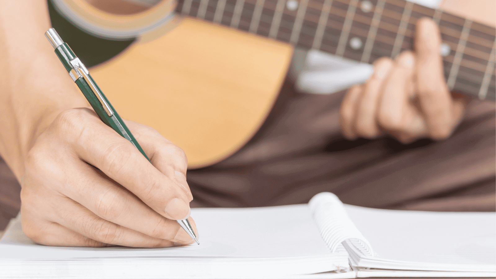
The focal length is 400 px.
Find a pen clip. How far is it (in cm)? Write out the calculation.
Position in the image: (91, 85)
Edges: (72, 59), (112, 114)
Apparent size = √((112 − 72)² + (114 − 59)²) = 68 px
Actual size ≈ 3.5 cm
Depth = focal length × actual size ÷ apparent size = 400 × 3.5 ÷ 68 = 20.6 cm
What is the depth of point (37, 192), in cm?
21.9
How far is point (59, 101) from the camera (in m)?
0.261
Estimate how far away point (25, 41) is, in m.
0.288
